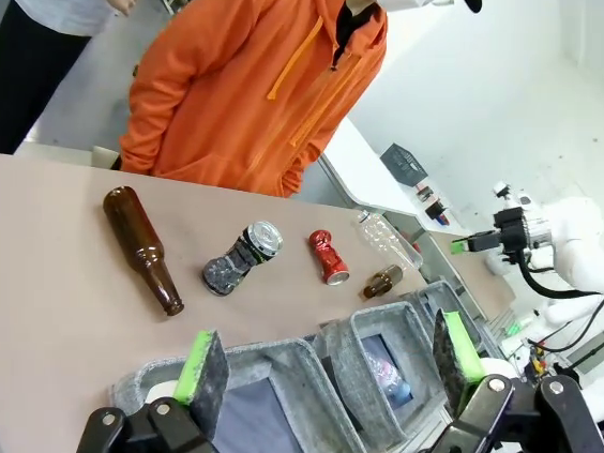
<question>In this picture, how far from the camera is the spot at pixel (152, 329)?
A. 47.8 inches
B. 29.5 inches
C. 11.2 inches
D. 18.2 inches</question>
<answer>D. 18.2 inches</answer>
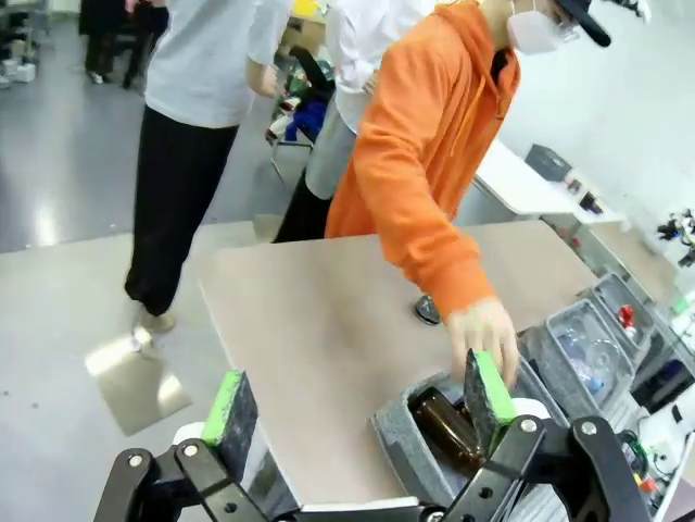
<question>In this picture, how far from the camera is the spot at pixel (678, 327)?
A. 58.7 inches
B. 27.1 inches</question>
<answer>A. 58.7 inches</answer>
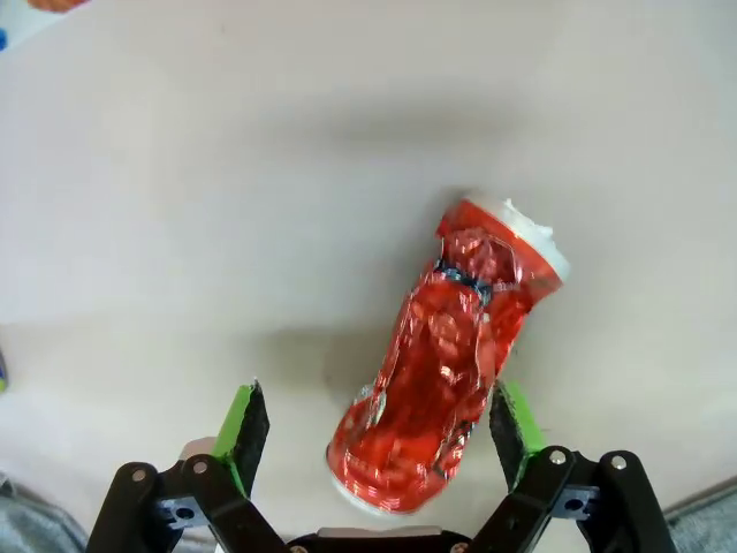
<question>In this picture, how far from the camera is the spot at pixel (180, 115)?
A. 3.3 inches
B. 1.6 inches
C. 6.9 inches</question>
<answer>C. 6.9 inches</answer>
